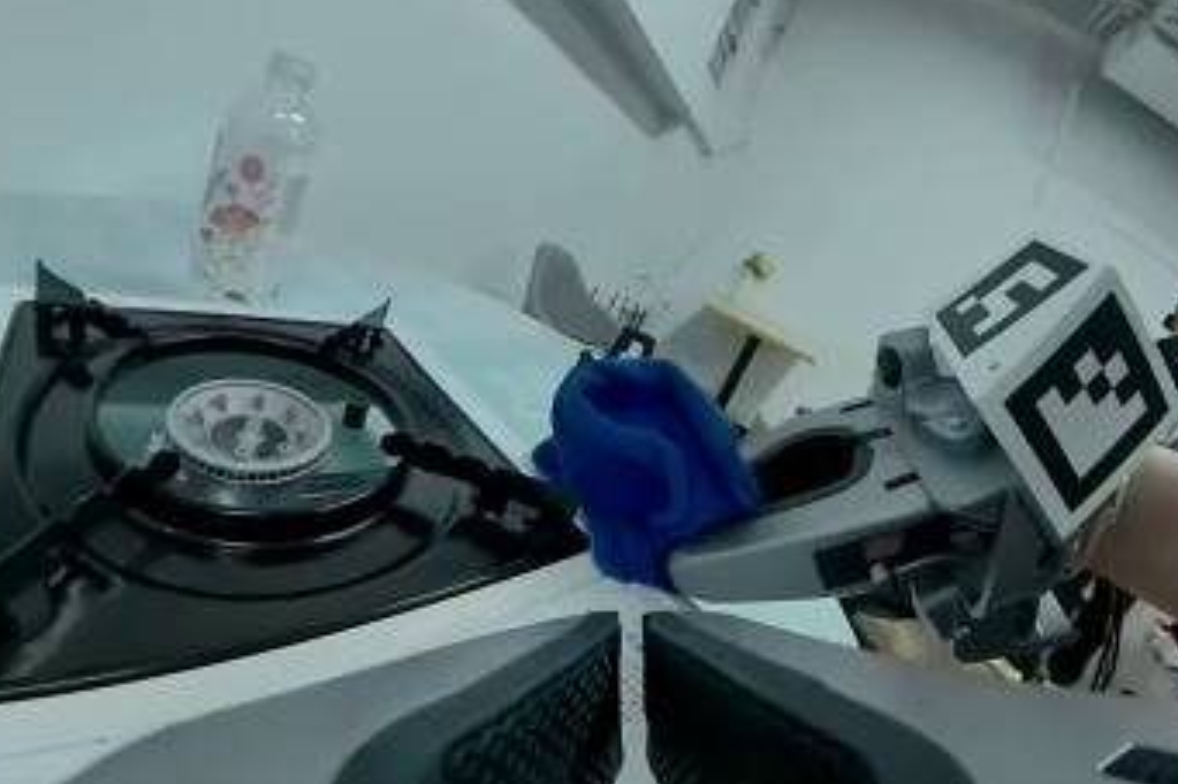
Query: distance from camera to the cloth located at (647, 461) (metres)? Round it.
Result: around 0.18 m
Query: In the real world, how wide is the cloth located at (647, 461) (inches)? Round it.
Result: around 3 in
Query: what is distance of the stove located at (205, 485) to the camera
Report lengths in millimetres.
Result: around 148 mm
